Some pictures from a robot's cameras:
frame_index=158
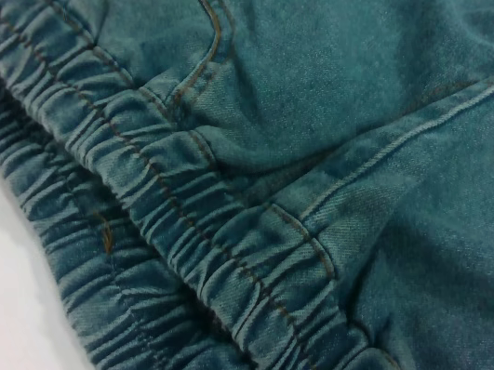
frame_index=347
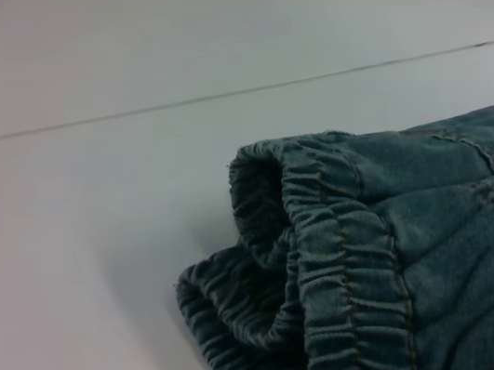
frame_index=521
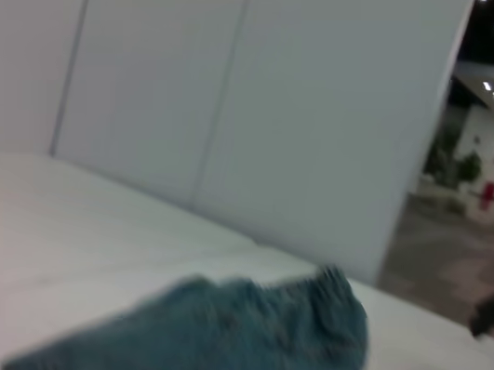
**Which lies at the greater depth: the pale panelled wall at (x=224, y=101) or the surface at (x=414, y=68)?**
I'd go with the pale panelled wall at (x=224, y=101).

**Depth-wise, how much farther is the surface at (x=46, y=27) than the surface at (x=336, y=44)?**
0.180 m farther.

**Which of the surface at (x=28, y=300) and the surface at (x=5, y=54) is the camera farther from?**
The surface at (x=5, y=54) is further away.

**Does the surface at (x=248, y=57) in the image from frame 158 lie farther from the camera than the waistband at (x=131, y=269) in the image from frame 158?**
Yes

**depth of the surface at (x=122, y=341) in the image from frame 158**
Approximately 0.199 m.

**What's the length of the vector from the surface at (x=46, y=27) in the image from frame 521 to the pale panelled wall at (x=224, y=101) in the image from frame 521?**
Close to 0.412 m.

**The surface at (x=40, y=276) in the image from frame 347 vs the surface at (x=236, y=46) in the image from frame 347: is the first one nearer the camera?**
Yes

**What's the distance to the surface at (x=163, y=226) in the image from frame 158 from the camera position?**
0.213 m or so.

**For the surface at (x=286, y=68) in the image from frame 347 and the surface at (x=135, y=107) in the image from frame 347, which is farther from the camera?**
The surface at (x=286, y=68) in the image from frame 347, by depth.

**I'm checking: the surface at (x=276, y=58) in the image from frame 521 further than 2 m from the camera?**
No

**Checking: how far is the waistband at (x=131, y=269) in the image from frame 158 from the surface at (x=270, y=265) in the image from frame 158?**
~0.052 m

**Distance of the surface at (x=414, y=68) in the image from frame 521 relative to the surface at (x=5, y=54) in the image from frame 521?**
My estimate is 0.770 m.

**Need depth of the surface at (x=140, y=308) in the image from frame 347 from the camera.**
The surface at (x=140, y=308) in the image from frame 347 sits about 0.253 m away.

